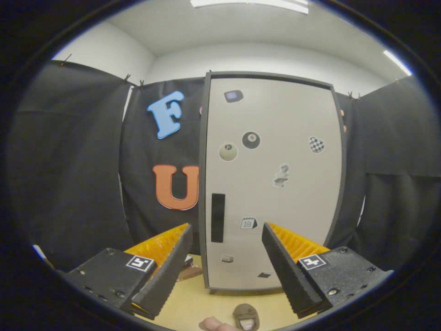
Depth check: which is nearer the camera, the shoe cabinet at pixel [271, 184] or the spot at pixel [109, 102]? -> the shoe cabinet at pixel [271, 184]
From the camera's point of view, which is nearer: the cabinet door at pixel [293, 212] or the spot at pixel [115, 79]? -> the cabinet door at pixel [293, 212]
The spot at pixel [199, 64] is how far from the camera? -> 108.2 centimeters
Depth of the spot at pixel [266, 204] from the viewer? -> 34.0 centimeters
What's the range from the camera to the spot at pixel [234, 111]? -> 35.5 centimeters
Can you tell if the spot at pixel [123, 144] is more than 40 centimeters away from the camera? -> yes
